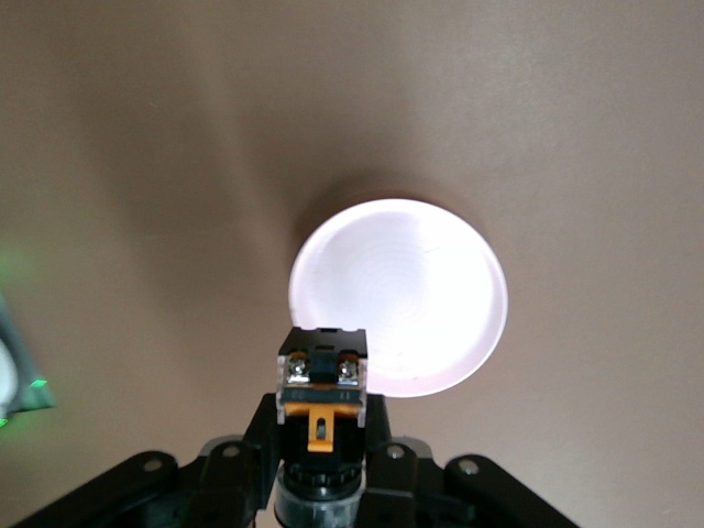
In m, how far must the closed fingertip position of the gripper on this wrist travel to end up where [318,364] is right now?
0.036

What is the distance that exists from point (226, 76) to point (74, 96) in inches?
5.67

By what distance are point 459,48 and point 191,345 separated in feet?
1.202

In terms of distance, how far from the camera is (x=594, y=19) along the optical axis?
29.0 cm

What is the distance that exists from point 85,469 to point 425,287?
489 millimetres

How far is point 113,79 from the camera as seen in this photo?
35.9cm

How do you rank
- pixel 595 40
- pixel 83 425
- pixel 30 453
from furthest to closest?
pixel 30 453 > pixel 83 425 > pixel 595 40

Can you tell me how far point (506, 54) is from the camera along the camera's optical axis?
1.004 ft

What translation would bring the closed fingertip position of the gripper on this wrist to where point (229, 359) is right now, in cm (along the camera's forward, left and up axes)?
(27.2, 11.8, -3.6)

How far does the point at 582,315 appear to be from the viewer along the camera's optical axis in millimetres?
361

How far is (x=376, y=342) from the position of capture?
0.397 metres

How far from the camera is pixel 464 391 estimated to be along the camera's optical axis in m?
0.404

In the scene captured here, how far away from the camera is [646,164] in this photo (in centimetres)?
31.5

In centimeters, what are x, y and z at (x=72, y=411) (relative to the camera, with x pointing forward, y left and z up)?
(49.9, 33.5, -17.3)

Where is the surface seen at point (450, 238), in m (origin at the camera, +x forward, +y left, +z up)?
(0.354, -0.079, 0.023)

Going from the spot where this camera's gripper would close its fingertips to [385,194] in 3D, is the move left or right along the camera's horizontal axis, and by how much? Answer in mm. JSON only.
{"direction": "right", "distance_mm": 36}

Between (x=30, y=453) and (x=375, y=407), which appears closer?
(x=375, y=407)

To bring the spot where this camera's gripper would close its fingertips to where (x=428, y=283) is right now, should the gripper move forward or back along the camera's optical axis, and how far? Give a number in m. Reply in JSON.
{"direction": "forward", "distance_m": 0.208}

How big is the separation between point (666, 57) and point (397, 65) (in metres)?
0.185

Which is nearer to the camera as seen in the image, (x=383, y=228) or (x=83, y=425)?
(x=383, y=228)

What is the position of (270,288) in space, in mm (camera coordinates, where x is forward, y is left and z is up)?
(401, 80, -21)

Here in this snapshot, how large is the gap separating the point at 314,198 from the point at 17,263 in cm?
33.1

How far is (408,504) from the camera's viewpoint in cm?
9.1

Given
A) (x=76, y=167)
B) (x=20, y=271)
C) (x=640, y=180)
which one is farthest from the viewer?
(x=20, y=271)

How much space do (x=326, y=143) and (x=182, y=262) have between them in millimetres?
182

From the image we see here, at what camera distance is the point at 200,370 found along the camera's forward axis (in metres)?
0.446

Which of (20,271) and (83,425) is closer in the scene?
(20,271)
